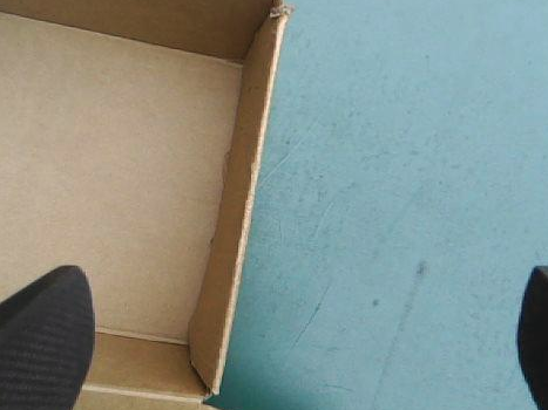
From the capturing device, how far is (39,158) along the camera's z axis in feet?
1.143

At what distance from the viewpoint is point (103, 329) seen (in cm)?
34.3

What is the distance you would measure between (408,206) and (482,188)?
5.5 cm

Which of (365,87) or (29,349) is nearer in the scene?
(29,349)

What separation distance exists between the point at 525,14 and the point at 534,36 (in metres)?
0.018

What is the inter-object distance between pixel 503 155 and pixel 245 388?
0.752 feet

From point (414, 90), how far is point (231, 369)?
0.217 meters

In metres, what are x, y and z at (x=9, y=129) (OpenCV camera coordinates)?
(-0.154, -0.045, 0.347)

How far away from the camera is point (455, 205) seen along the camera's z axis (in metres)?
0.386

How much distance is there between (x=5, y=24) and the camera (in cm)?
35.3

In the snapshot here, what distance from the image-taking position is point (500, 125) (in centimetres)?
39.8

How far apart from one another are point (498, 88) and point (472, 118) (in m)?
0.031

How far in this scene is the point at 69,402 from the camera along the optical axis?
117 millimetres

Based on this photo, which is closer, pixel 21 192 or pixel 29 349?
pixel 29 349

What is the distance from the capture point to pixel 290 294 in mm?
365

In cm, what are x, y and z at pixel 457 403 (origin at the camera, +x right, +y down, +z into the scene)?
(11.4, 12.3, 37.0)

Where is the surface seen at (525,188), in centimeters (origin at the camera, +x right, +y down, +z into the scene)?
(17.3, -1.2, 39.4)

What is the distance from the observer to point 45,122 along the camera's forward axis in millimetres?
351

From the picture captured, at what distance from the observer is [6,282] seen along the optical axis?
1.106 feet

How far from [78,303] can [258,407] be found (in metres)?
0.258
